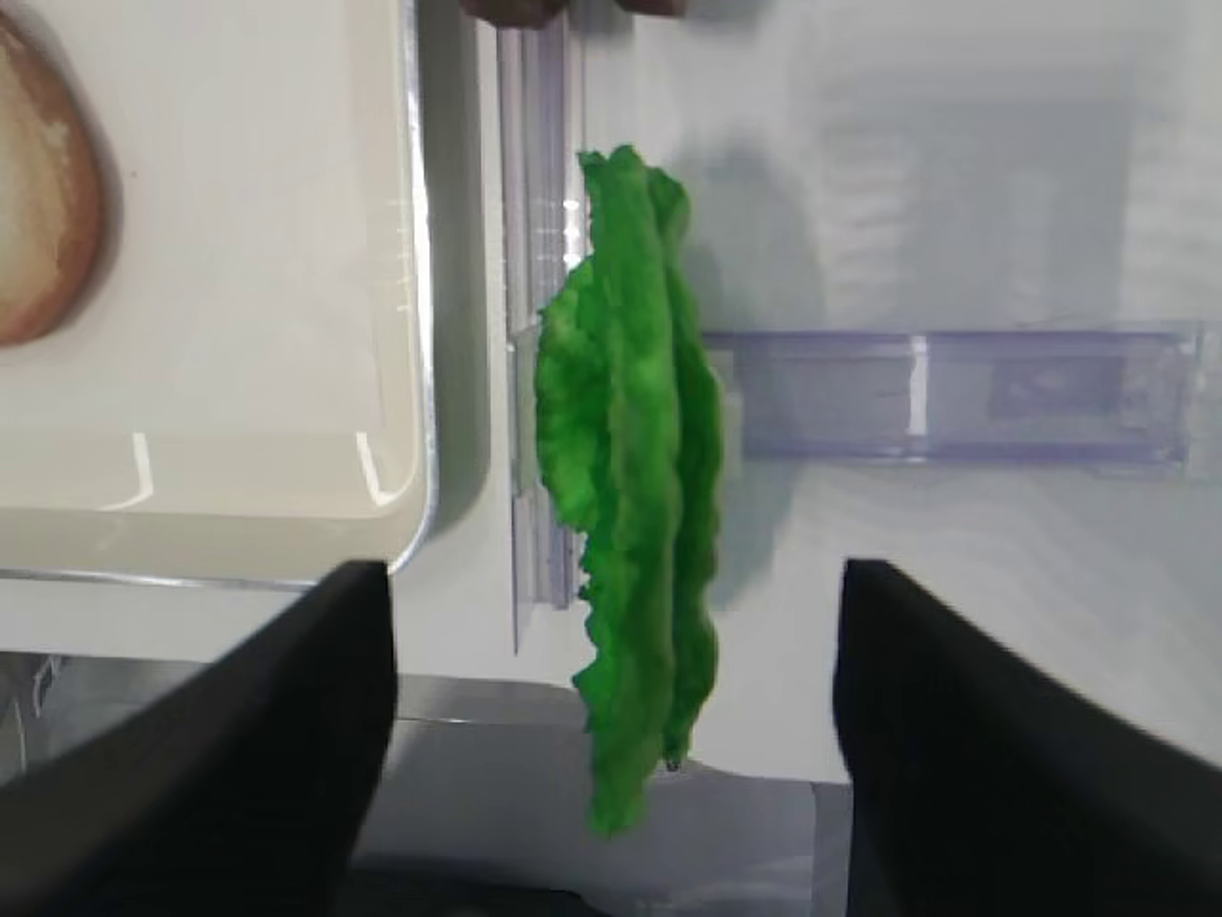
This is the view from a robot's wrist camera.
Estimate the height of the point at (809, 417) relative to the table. about 0.0 in
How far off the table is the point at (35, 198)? about 0.6 in
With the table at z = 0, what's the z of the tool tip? about 5.0 in
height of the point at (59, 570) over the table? about 0.8 in
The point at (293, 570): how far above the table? about 0.7 in
